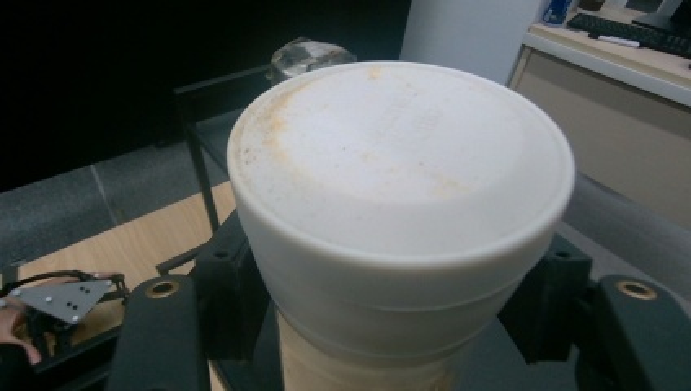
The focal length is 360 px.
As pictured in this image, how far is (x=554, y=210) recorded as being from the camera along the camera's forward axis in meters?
0.053

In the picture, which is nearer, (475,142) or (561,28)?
(475,142)

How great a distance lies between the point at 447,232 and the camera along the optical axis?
5.1 cm

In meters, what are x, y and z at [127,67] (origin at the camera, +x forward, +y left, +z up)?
(1.415, 0.873, 0.514)

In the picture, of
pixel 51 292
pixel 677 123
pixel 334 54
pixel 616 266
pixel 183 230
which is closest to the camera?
pixel 334 54

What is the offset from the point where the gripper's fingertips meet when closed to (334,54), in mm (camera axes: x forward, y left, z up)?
(102, 15, 92)

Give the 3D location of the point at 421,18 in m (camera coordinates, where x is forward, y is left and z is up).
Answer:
(1.544, -0.334, 0.773)

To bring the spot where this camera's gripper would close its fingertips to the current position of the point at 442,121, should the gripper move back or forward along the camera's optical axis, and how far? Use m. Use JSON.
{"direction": "back", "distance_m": 0.045}

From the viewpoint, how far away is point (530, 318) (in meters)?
0.076

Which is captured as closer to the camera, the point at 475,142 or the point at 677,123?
the point at 475,142

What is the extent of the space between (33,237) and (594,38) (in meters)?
2.072

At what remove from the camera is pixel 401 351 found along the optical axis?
0.204 ft

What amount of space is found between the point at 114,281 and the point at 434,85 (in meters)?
0.550

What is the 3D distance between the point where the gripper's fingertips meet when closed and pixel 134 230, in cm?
63.5

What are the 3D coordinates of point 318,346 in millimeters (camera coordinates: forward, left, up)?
(69, 5, -30)

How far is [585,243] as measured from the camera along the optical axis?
4.727ft

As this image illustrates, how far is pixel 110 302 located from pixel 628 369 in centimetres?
62.0

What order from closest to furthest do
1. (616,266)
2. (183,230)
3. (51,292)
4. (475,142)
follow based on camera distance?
1. (475,142)
2. (51,292)
3. (183,230)
4. (616,266)

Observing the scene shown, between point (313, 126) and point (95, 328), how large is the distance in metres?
0.580

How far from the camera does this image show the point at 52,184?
152.4 centimetres

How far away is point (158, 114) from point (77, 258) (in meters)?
1.220

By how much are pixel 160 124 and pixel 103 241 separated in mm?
1213

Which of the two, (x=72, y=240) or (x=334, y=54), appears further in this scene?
(x=72, y=240)

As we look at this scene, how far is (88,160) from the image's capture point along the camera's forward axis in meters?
1.535

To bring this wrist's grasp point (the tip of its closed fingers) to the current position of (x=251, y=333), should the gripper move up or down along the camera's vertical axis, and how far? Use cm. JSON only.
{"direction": "down", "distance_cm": 2.4}

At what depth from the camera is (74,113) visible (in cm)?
139.2

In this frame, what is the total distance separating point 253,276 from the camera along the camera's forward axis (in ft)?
0.257
